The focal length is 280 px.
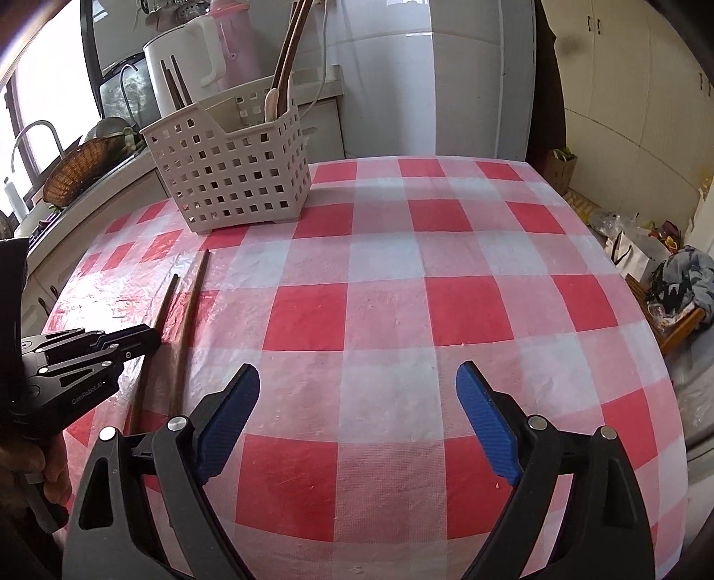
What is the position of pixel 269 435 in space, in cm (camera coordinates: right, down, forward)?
(-5.0, 8.0, 13.6)

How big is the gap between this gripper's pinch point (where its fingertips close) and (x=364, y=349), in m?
0.04

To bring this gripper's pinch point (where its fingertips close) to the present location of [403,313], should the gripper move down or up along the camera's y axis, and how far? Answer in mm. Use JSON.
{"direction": "up", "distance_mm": 24}

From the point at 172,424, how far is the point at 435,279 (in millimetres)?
185

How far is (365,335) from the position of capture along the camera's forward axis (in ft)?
0.57

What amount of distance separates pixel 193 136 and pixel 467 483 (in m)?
0.33

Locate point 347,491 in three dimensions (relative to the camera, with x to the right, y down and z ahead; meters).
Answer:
(-0.006, 0.100, 0.114)

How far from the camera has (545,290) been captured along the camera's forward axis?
0.592 feet

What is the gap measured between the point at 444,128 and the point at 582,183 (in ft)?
6.29

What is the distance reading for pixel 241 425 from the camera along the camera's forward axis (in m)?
0.09

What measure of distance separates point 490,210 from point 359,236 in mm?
142

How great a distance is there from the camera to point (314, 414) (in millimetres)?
144

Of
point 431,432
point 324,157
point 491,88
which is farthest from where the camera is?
point 324,157

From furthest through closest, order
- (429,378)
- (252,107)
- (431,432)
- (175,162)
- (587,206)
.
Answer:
(587,206) > (252,107) > (175,162) > (429,378) > (431,432)

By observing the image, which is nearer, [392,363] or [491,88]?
[392,363]

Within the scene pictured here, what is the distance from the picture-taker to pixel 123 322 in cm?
20.6

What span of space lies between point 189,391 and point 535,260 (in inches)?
11.40

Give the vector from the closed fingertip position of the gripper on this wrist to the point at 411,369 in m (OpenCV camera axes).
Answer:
(0.030, 0.007, 0.027)

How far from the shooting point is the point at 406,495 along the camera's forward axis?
10.9 cm

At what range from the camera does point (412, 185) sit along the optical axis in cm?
29.5

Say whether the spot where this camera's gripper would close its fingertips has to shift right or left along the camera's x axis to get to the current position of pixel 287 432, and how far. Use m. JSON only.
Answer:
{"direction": "left", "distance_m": 0.041}

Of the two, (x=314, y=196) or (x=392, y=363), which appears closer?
(x=392, y=363)

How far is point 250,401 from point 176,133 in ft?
0.80

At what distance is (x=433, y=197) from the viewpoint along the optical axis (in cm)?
27.4

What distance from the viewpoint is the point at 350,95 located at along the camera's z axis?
500 mm

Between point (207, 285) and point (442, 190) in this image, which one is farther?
point (442, 190)

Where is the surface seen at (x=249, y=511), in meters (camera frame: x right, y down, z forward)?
(-0.059, 0.117, 0.106)
